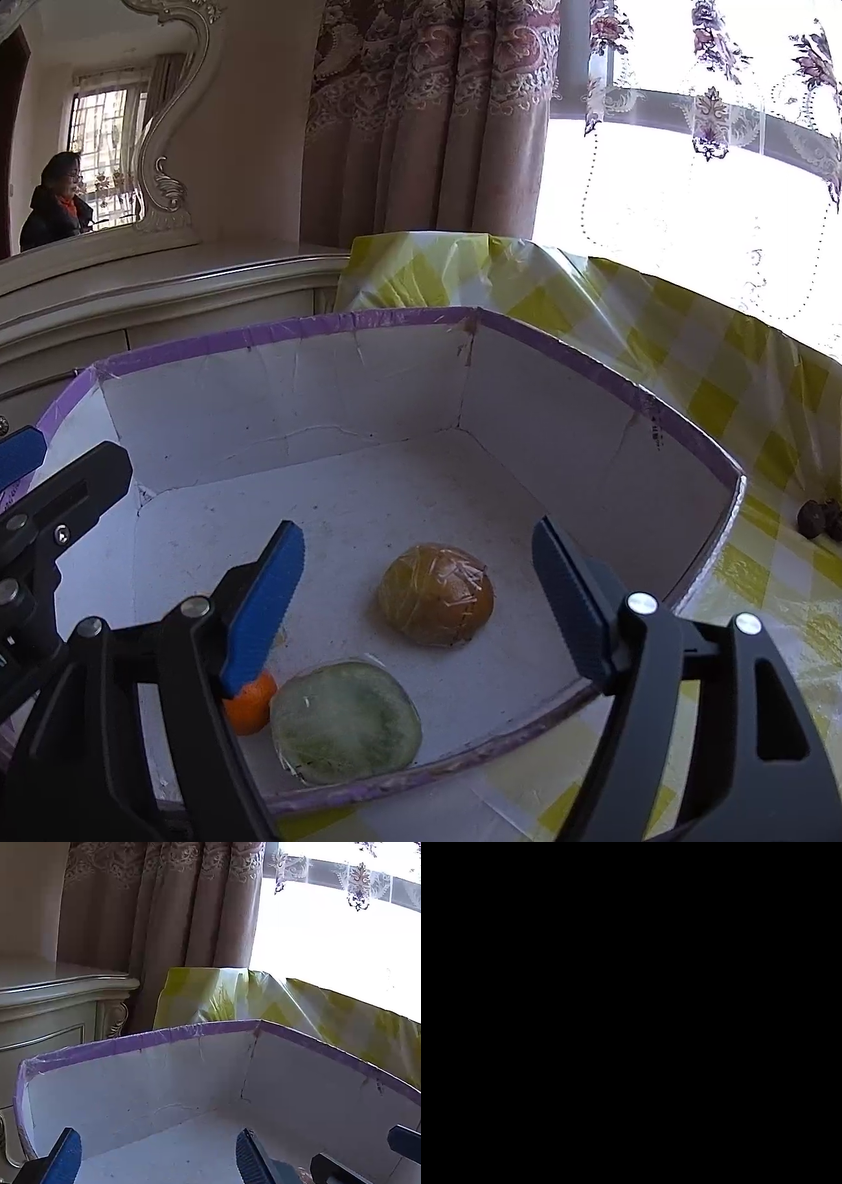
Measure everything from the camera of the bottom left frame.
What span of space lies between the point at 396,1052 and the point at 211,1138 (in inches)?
17.92

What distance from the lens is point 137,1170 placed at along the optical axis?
0.795ft

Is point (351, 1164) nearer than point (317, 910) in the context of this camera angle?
Yes

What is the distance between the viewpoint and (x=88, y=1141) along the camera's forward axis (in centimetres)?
23.6

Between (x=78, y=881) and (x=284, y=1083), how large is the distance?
0.809 meters

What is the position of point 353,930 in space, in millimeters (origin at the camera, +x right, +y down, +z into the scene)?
(347, -205, 638)

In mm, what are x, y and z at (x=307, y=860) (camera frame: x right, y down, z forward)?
(261, -398, 673)

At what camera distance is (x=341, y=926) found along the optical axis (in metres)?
0.651

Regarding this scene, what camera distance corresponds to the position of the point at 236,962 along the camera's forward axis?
588 mm

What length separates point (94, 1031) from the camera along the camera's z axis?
57.6 cm

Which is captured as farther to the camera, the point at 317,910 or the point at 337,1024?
the point at 317,910

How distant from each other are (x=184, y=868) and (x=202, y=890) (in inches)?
2.38

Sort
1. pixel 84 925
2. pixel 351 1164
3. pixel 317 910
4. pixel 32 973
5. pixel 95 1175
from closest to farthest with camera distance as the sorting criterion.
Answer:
pixel 95 1175, pixel 351 1164, pixel 32 973, pixel 317 910, pixel 84 925

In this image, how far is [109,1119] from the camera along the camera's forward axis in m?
0.251

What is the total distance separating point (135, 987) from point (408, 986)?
61.4cm

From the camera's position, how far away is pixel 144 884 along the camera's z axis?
62.8 cm

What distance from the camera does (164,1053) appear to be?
0.944 ft

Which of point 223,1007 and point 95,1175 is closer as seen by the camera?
point 95,1175

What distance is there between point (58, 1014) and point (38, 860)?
1.949 feet

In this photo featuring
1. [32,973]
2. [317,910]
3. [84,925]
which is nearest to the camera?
[32,973]

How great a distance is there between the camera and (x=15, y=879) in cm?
66.8

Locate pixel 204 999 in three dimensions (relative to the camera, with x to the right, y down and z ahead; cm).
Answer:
(-0.6, -1.5, 34.2)

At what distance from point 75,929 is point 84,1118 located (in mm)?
741
